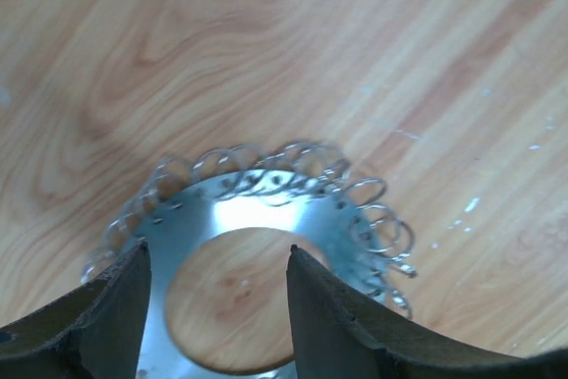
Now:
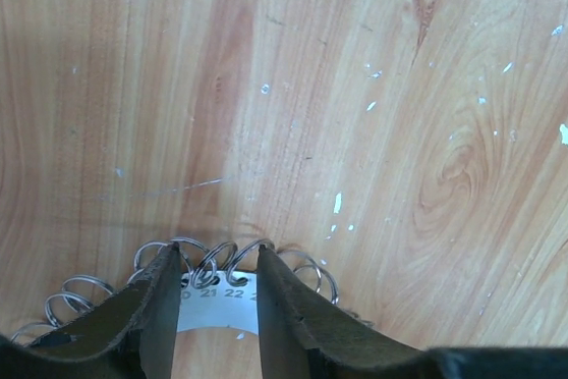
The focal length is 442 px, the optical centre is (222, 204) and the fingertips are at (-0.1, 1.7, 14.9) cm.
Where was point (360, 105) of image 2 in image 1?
[529, 142]
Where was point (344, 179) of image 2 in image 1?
[486, 190]
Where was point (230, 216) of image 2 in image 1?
[405, 170]
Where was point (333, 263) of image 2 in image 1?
[439, 250]
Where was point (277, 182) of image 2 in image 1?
[447, 164]
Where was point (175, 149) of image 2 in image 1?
[408, 97]
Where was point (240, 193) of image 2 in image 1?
[422, 156]
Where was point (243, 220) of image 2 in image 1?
[409, 177]
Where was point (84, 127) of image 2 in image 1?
[370, 44]
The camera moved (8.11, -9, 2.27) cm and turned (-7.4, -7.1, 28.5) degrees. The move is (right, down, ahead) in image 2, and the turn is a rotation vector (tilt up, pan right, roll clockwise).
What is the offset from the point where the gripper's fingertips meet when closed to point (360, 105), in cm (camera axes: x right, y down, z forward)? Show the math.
Match in image 1: (529, 142)
Lens distortion: small
With the camera's turn undone = (529, 142) rotated by (7.4, 7.1, -28.5) degrees = (540, -102)
Disparity in y = -102 - 105 = -207 px
Pixels from centre = -102 - 204 = -306 px
Depth = (focal length × move down - pixels from centre × move ahead) / disparity = (442 × (-9) - (-306) × 2.27) / (-207) = (-3978 - (-694.62)) / (-207) = -3283.38 / (-207) = 15.9 cm
Right of the camera = (x - centre x) × depth / focal length = (360 - 222) × 15.9 / 442 = 5.0 cm
Down from the camera = (y - centre y) × depth / focal length = (105 - 204) × 15.9 / 442 = -3.6 cm
Offset = (right, down, depth) - fingertips = (5.0, -3.6, 15.9) - (-0.1, 1.7, 14.9) = (5.1, -5.3, 1.0) cm
Would closing now pinch that exact spot? no
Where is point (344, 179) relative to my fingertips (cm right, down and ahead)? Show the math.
Match in image 1: (486, 190)
Lens distortion: small
With the camera's turn undone = (486, 190) rotated by (7.4, 7.1, -28.5) degrees = (515, -24)
Disparity in y = -24 - 179 = -203 px
Pixels from centre = -24 - 204 = -228 px
Depth = (focal length × move down - pixels from centre × move ahead) / disparity = (442 × (-9) - (-228) × 2.27) / (-203) = (-3978 - (-517.56)) / (-203) = -3460.44 / (-203) = 17.0 cm
Right of the camera = (x - centre x) × depth / focal length = (344 - 222) × 17.0 / 442 = 4.7 cm
Down from the camera = (y - centre y) × depth / focal length = (179 - 204) × 17.0 / 442 = -1.0 cm
Offset = (right, down, depth) - fingertips = (4.7, -1.0, 17.0) - (-0.1, 1.7, 14.9) = (4.8, -2.7, 2.1) cm
Would closing now pinch that exact spot? no
